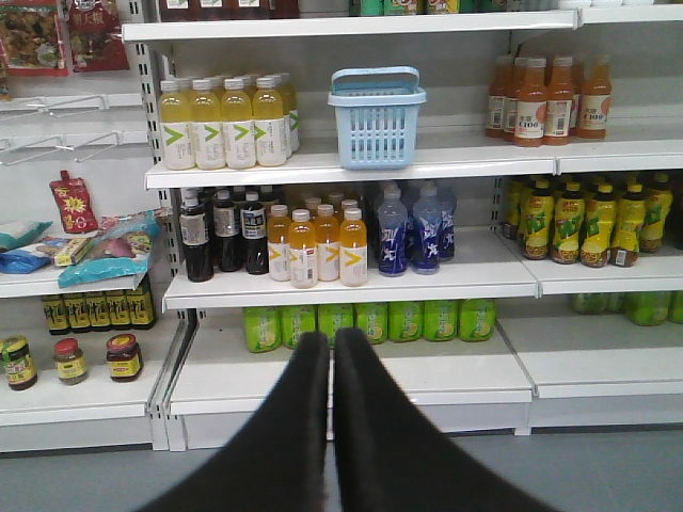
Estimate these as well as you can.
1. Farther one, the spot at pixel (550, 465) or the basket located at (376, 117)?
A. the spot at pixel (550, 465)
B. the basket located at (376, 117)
A
